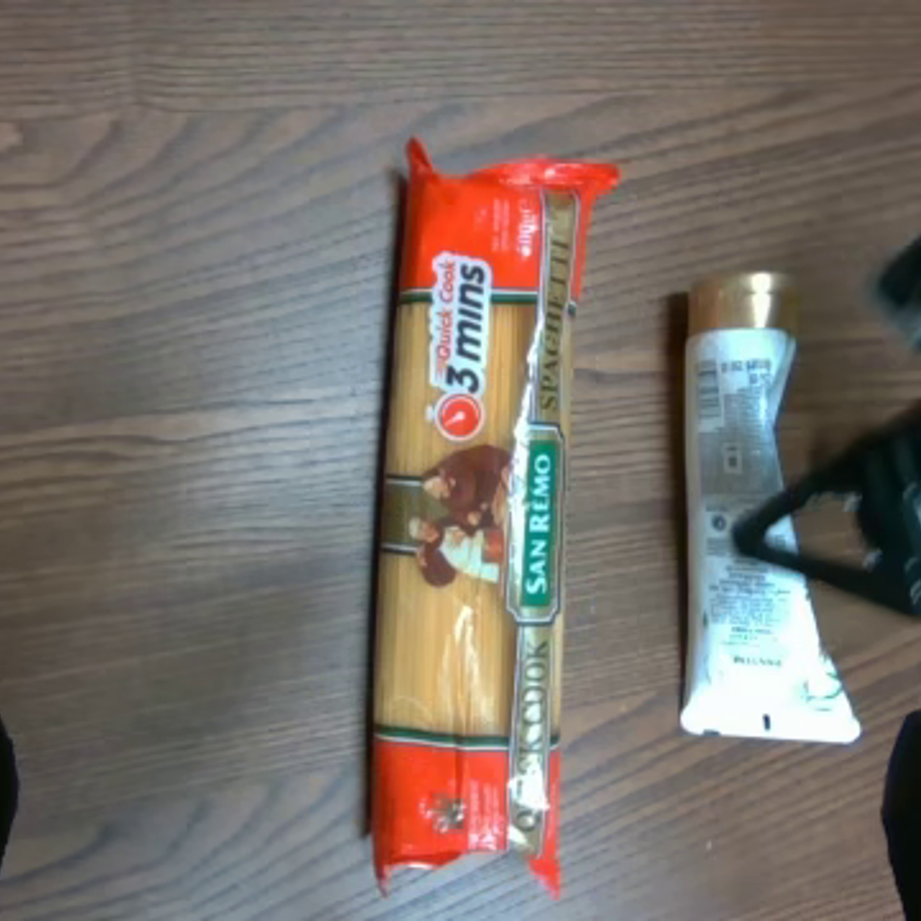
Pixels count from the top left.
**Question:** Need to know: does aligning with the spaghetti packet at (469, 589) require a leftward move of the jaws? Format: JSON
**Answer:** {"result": false}

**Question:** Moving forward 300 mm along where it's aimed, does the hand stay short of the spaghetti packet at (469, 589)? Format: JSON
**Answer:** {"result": false}

